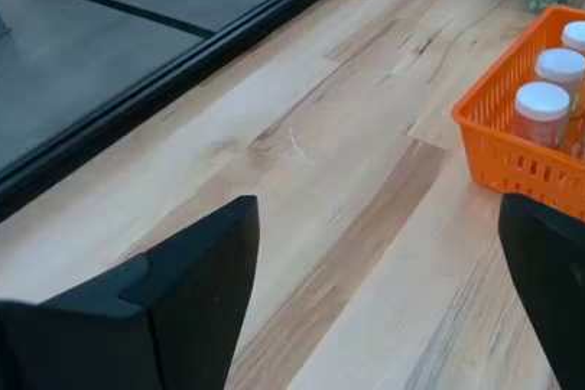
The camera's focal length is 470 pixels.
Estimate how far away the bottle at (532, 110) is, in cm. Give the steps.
Physical span: about 2.6 cm
Edge pixels: (514, 104), (564, 120)
Span in pixels = sqrt((564 - 514)^2 + (120 - 104)^2) = 52 px
Depth = focal length * physical span / span in pixels = 470 * 2.6 / 52 = 23.5 cm
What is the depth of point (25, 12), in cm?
278.6
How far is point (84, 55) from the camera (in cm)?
230.8
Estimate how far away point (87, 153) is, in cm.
34.4
